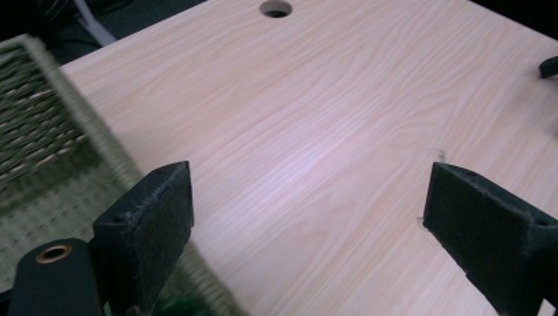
* **depth of the surface at [323, 58]:** 388 millimetres
* **Euclidean distance the surface at [187, 43] to the surface at [257, 95]:** 135 millimetres
* **less depth (the surface at [315, 289] vs the surface at [257, 95]):** The surface at [315, 289]
* **Euclidean the surface at [551, 182]–the surface at [421, 186]:** 138 millimetres
* **estimated depth of the surface at [187, 43]:** 400 millimetres
* **direct distance the surface at [323, 58]–the surface at [315, 289]:** 281 millimetres
